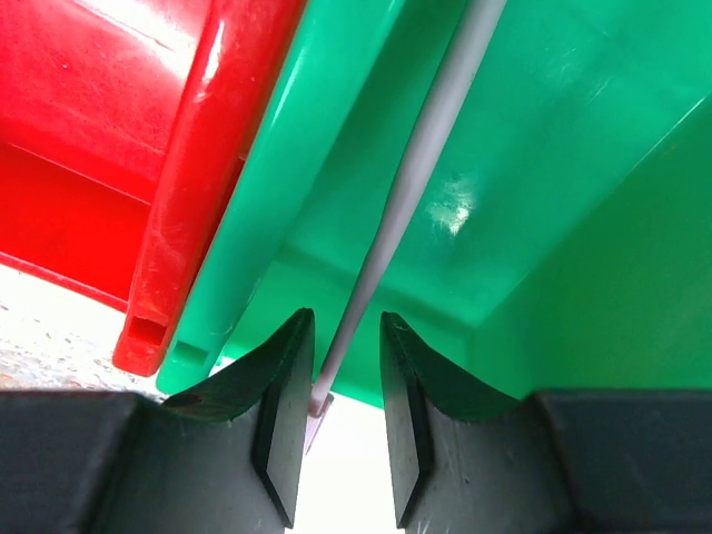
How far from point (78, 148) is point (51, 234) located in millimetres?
32

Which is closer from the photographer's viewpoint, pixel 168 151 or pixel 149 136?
pixel 168 151

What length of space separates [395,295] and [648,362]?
9.1cm

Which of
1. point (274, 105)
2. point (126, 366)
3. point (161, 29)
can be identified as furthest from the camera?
point (161, 29)

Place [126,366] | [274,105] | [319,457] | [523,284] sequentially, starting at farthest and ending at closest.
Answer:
[319,457] > [523,284] > [126,366] > [274,105]

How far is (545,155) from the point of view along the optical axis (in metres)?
0.139

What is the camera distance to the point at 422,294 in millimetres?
178

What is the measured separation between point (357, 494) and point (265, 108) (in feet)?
0.939

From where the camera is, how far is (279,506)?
3.19 inches

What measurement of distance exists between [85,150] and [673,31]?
18.1 centimetres

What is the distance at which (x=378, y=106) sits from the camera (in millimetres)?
133

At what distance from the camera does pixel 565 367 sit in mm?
132

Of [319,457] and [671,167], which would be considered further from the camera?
[319,457]

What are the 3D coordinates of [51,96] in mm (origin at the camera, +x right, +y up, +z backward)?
(-95, 53, -136)

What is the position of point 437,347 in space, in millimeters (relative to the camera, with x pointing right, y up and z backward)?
(34, -34, -180)

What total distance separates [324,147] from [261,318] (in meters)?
0.096

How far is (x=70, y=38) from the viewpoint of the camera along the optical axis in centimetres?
12.6

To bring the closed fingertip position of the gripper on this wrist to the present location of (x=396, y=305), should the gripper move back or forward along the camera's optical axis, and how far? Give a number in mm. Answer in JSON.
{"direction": "forward", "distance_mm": 31}

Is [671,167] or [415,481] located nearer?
[415,481]

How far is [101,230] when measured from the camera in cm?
14.3

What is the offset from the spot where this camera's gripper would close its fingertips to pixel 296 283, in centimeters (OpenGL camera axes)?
(-1.9, 1.2, -1.6)

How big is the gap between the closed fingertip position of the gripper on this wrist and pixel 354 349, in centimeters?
1.6

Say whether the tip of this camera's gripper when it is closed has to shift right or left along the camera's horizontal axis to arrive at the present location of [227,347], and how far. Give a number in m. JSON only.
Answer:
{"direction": "left", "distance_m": 0.037}

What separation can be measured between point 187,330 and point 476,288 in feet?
0.394

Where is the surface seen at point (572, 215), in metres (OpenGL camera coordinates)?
(0.076, 0.017, -0.150)

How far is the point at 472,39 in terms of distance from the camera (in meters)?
0.075

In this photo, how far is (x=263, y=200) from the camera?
0.069 metres
